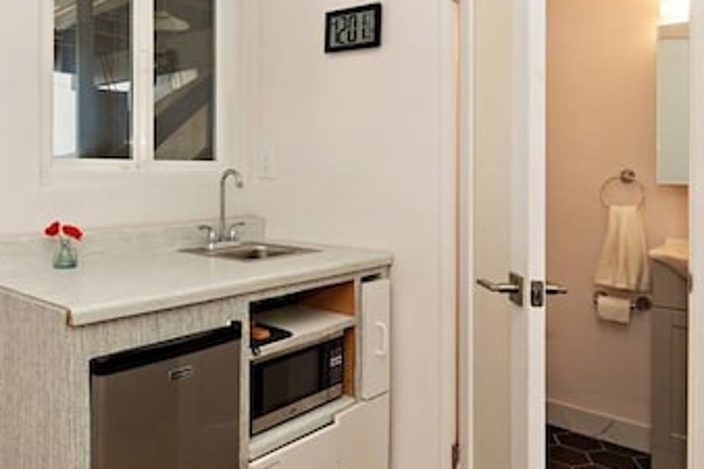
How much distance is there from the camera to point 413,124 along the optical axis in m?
2.22

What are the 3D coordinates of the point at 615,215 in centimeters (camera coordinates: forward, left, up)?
(313, -120, 11)

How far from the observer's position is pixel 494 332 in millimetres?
1900

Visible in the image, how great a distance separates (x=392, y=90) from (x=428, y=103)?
0.15m

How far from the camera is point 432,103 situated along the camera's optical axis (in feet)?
7.13

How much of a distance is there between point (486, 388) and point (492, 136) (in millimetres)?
760

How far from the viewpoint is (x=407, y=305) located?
2.30 meters

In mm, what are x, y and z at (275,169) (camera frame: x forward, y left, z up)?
(2625, 346, 290)

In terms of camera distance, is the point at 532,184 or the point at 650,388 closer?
the point at 532,184

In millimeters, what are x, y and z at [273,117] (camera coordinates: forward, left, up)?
(2607, 355, 522)

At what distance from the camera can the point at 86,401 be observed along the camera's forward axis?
4.20 feet

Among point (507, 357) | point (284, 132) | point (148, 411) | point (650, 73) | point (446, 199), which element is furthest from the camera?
point (650, 73)

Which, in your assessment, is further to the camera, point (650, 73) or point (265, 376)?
point (650, 73)

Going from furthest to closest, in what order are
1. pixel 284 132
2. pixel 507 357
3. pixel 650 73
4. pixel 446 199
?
pixel 650 73 > pixel 284 132 > pixel 446 199 > pixel 507 357

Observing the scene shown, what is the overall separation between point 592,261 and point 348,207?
153 centimetres

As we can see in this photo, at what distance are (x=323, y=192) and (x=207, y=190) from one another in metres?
0.50

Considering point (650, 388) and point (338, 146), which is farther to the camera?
point (650, 388)

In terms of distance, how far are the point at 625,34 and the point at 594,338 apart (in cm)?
150

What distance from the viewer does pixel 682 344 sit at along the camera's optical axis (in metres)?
2.67

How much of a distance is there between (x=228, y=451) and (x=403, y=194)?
1094 mm

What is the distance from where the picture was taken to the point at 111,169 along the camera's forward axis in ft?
7.14

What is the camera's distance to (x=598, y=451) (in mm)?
3123

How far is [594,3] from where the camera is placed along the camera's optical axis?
3.20 meters
